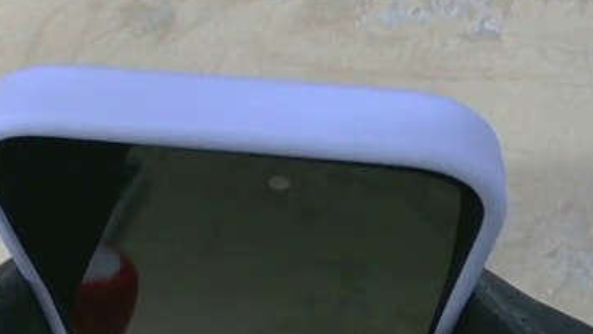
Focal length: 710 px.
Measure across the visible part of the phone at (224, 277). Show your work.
Physical size ≈ 7.4 cm
Edges: (17, 261), (468, 296)
Apparent size = √((468 - 17)² + (296 - 261)²) = 452 px
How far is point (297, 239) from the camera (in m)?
0.103
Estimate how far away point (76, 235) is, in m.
0.109
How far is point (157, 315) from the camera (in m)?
0.127
